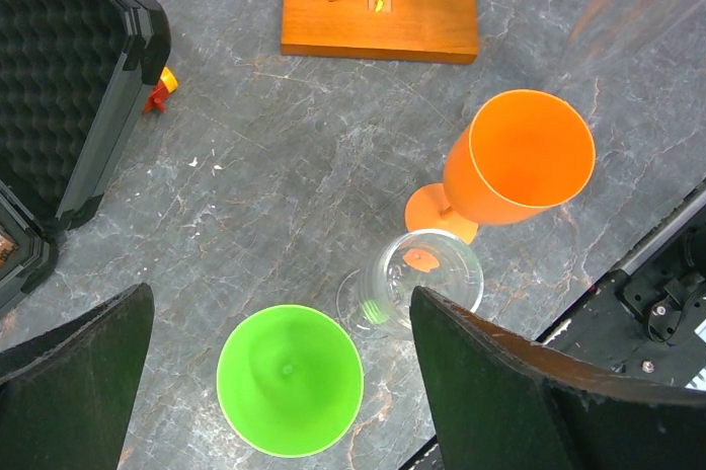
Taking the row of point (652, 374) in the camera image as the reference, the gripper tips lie above it.
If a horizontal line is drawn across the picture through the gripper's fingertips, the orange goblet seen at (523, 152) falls above it.
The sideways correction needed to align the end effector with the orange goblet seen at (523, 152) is 0.179 m to the right.
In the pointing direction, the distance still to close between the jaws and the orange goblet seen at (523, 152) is 0.180 m.
